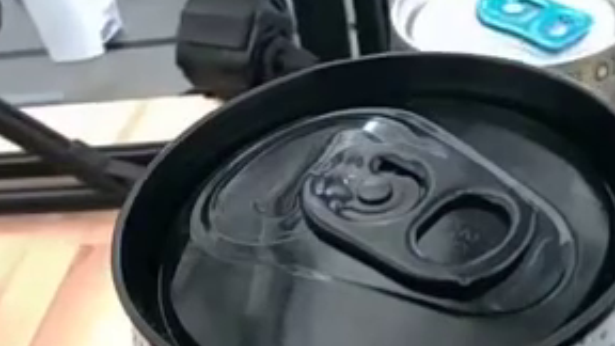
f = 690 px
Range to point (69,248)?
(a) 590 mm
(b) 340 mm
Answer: a
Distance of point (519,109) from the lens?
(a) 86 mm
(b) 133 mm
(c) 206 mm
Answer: a
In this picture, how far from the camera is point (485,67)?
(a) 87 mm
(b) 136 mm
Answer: a
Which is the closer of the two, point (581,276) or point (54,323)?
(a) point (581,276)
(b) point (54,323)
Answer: a
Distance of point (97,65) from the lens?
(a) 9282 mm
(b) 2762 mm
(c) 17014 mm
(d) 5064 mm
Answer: b
